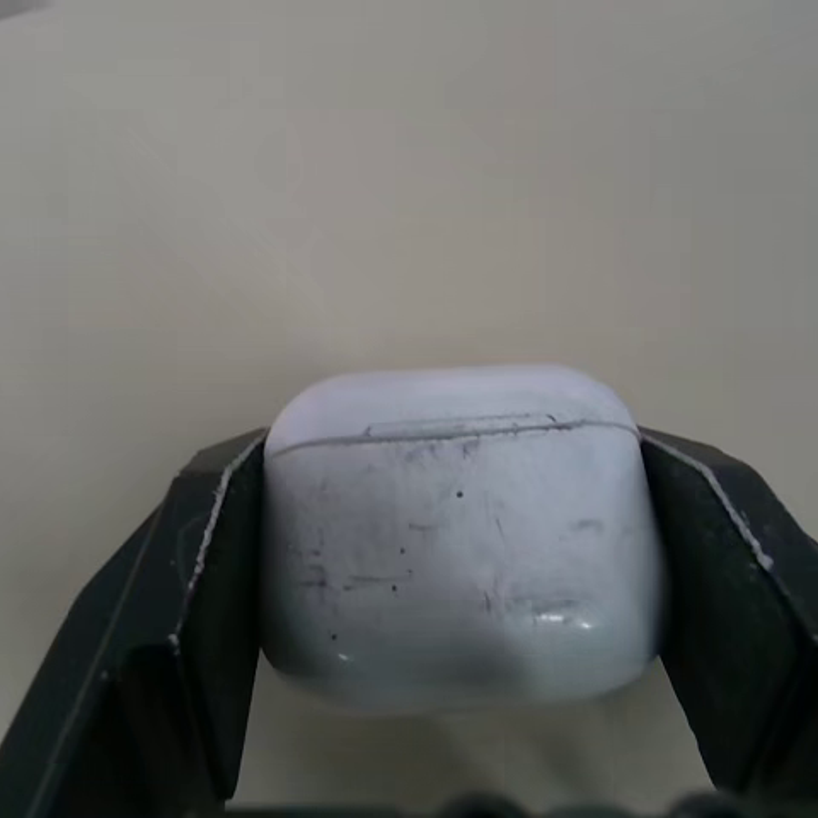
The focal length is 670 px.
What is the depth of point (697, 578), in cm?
7.3
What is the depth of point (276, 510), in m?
0.079
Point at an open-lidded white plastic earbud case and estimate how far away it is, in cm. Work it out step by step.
Position in the image: (460, 546)
Endpoints: (265, 548), (656, 530)
Span in pixels = √((656 − 265)² + (548 − 530)²) = 391 px
Actual span ≈ 4.6 cm
Distance from the camera = focal length × actual span ÷ span in pixels = 670 × 4.6 ÷ 391 = 7.9 cm
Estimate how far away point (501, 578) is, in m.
0.072
